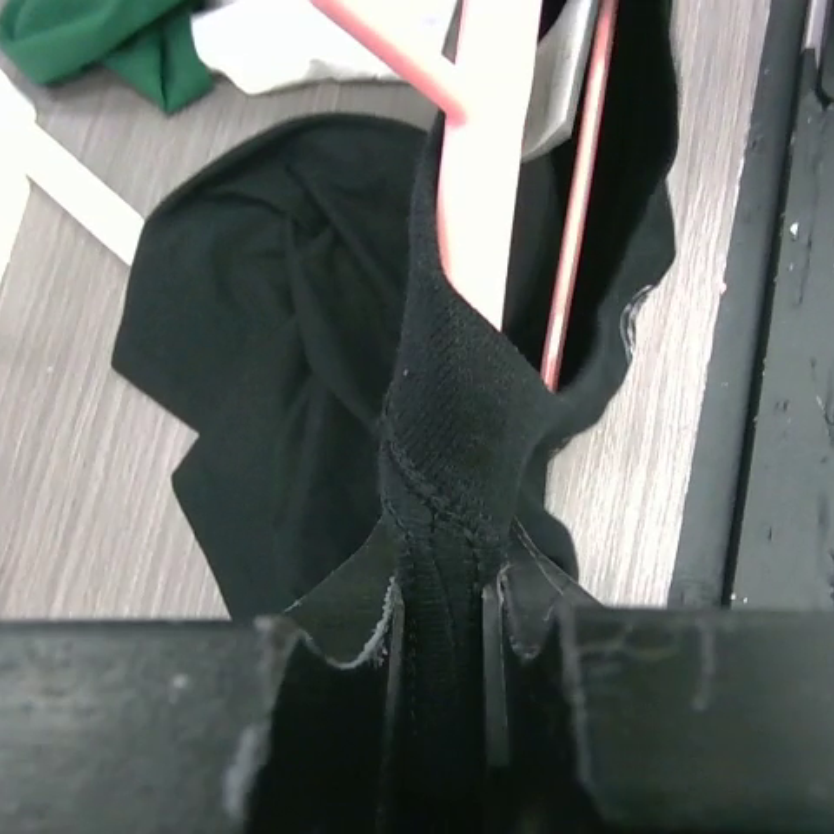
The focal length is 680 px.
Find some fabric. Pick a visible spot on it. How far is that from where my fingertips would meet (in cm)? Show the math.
Where the fingertips would meet: pixel (451, 504), depth ≈ 14.9 cm
Fabric: pixel (54, 39), depth ≈ 45.3 cm
Ahead = object depth − fingertip depth = 45.3 − 14.9 = 30.4 cm
Right of the fingertips ≈ -27.4 cm
Down from the fingertips ≈ -27.4 cm
Total distance = √(ahead² + right² + down²) = √(30.4² + (-27.4)² + (-27.4)²) = 49.3 cm
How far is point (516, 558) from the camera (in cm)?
10.6
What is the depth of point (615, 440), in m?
0.424
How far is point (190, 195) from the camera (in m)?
0.449
